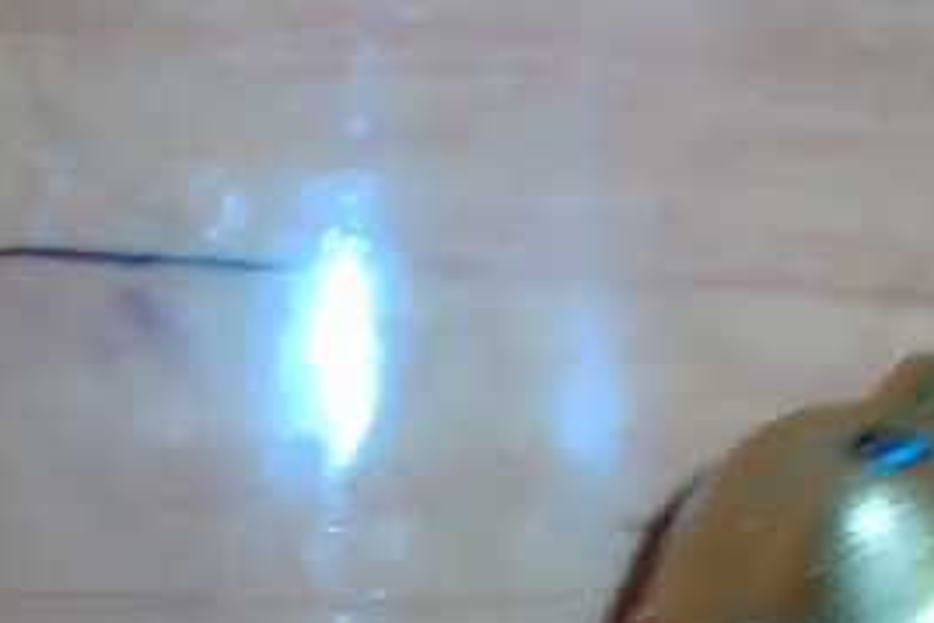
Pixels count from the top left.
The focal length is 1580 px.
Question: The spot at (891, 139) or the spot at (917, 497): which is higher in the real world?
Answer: the spot at (917, 497)

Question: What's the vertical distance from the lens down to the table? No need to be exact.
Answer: 390mm

